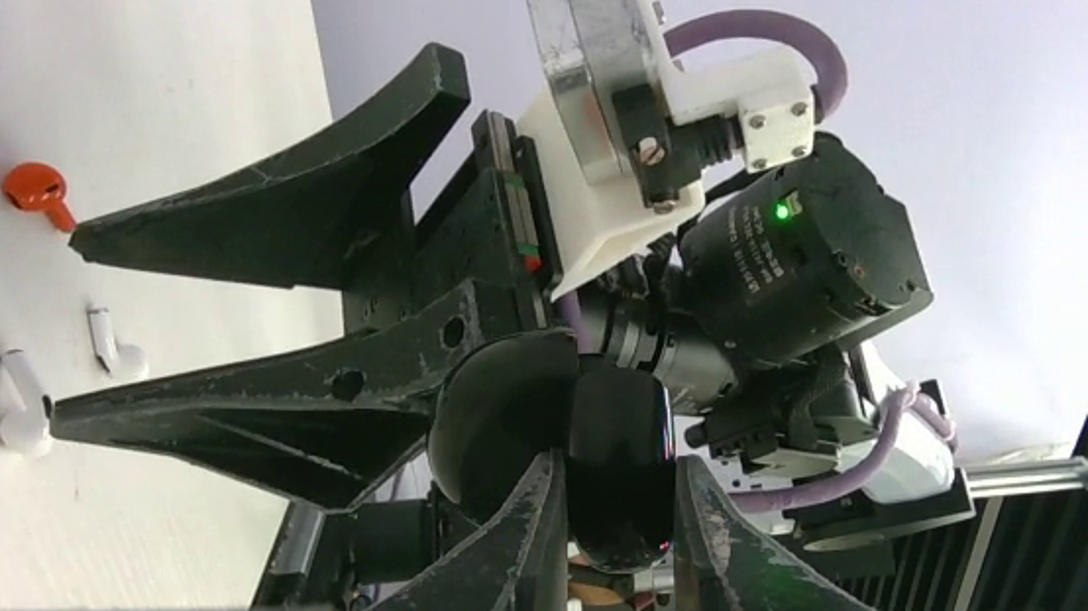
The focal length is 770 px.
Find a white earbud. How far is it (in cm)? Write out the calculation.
Location: (24, 435)
Opposite edges: (25, 354), (25, 454)
Span in the image = 454 - 354 = 100 px
Actual span ≈ 3.1 cm
Depth = focal length * actual span / span in the image = 770 * 3.1 / 100 = 23.9 cm
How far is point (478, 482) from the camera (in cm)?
14.4
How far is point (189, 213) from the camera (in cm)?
21.3
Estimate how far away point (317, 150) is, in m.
0.219
